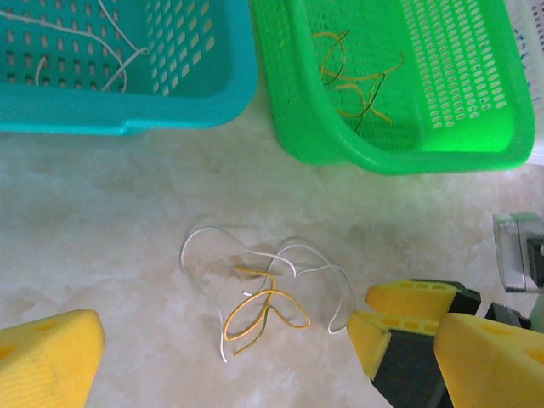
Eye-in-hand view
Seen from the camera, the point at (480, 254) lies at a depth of 392 mm.
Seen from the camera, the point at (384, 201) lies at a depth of 335 mm.
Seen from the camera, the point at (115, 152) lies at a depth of 224 mm.
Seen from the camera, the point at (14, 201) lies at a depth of 192 mm.
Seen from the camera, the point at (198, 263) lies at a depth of 235 mm.
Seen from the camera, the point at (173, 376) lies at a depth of 213 mm.
